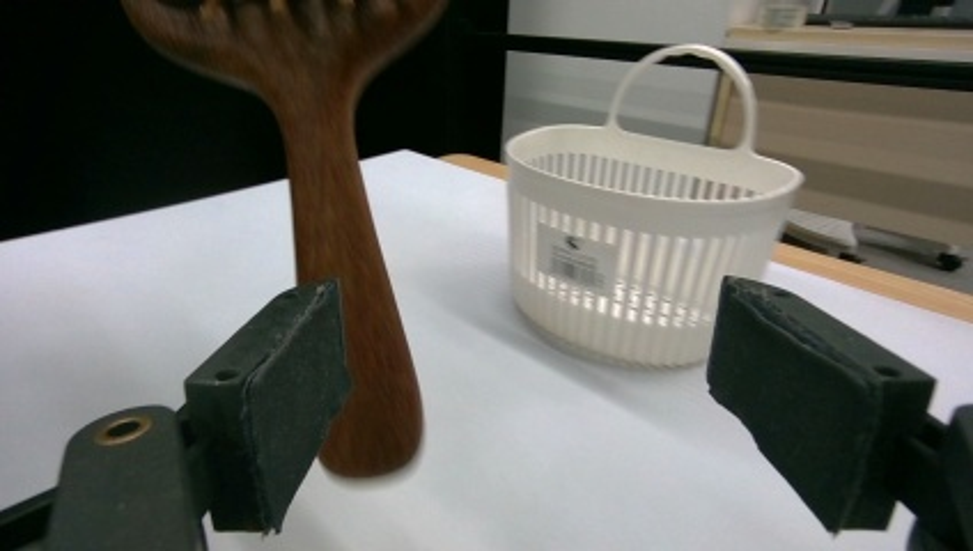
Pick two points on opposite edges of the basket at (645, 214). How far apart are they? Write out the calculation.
Physical size ≈ 16.4 cm
Edge pixels: (516, 304), (759, 156)
Apparent size = √((759 − 516)² + (304 − 156)²) = 285 px
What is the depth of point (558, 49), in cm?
125.3
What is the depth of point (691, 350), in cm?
27.2
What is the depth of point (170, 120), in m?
0.857
